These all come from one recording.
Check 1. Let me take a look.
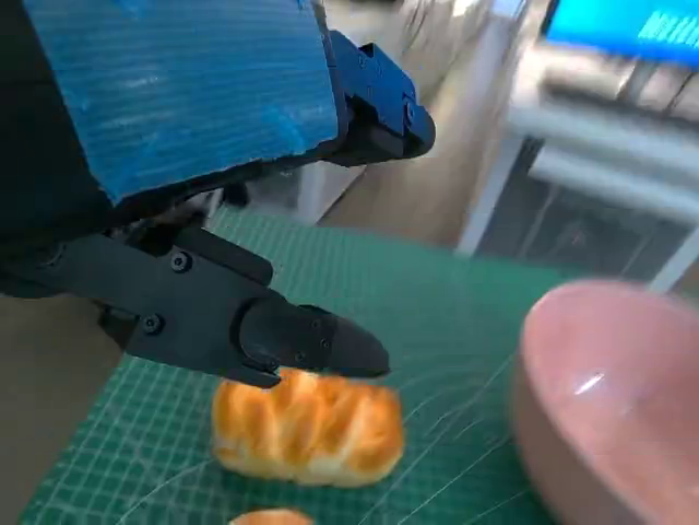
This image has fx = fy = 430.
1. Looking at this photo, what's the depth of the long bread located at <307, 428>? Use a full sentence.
The long bread located at <307, 428> is at a depth of 22.6 centimeters.
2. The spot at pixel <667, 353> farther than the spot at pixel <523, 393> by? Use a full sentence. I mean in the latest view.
Along the depth axis, the spot at pixel <667, 353> lies beyond the spot at pixel <523, 393> by 8.6 centimeters.
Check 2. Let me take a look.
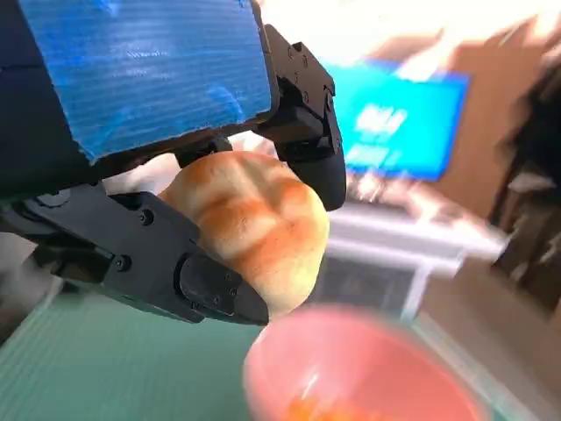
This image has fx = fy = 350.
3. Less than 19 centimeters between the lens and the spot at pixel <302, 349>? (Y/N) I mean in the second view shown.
N
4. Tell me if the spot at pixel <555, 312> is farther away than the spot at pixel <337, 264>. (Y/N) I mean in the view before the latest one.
N
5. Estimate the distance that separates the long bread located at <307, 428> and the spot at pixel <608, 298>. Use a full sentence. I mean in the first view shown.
The real-world distance between the long bread located at <307, 428> and the spot at pixel <608, 298> is approximately 23.9 centimeters.
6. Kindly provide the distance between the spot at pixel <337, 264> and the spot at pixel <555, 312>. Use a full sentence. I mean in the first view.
The spot at pixel <337, 264> and the spot at pixel <555, 312> sit about 20.0 centimeters from each other.
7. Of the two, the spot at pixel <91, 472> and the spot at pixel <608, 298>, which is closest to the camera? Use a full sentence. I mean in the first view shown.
In the depth comparison of the spot at pixel <91, 472> and the spot at pixel <608, 298>, the closer one is the spot at pixel <91, 472>.
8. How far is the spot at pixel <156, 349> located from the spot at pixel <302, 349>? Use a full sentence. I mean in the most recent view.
Between the spot at pixel <156, 349> and the spot at pixel <302, 349>, the distance is 17.3 centimeters.
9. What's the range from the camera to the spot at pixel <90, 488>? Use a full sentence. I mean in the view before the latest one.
The z-distance from the camera to the spot at pixel <90, 488> is 22.5 centimeters.
